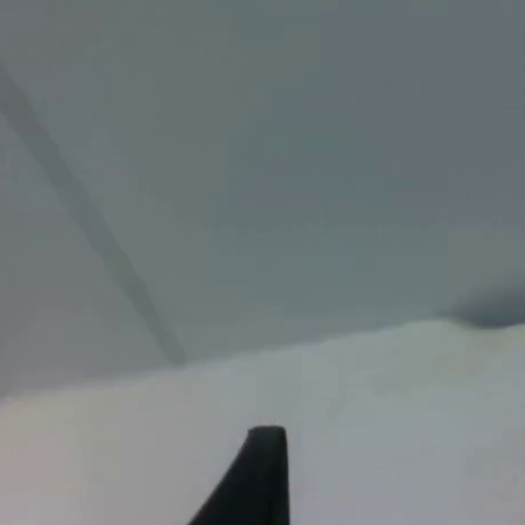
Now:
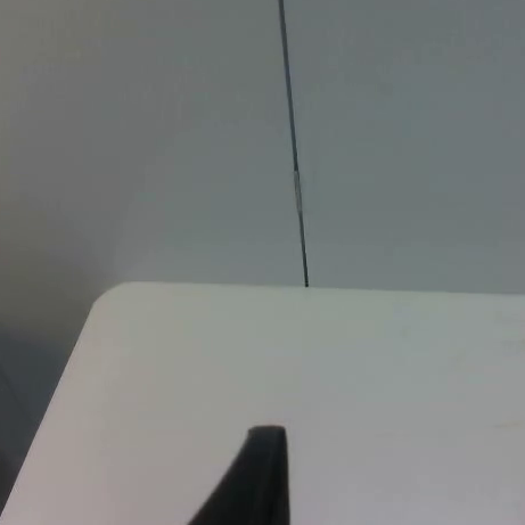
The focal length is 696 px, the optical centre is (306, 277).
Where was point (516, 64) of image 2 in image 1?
[279, 143]
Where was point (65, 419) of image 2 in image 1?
out of view
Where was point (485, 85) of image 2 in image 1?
[259, 167]
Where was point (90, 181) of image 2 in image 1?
out of view
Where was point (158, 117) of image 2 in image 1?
out of view
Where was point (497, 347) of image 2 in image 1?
[354, 390]
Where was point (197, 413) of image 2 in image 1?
out of view
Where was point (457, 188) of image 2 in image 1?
[271, 256]
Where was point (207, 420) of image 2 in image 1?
out of view
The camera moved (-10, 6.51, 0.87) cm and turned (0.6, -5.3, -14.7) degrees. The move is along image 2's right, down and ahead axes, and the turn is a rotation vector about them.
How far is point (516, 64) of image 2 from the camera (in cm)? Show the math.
In image 1: (279, 143)
Lens distortion: small
Corrected for the turn = (279, 143) rotated by (-0.6, 5.3, 14.7) degrees = (377, 156)
Shift in x = 377 - 516 = -139 px
Pixels from centre = 377 - 306 = 71 px
Depth = (focal length * move right - pixels from centre * move ahead) / shift = (696 * (-10) - 71 * 0.87) / (-139) = (-6960 - 61.77) / (-139) = -7021.77 / (-139) = 50.5 cm
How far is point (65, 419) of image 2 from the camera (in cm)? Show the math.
In image 1: out of view, so can't triangulate
Depth: about 61.1 cm
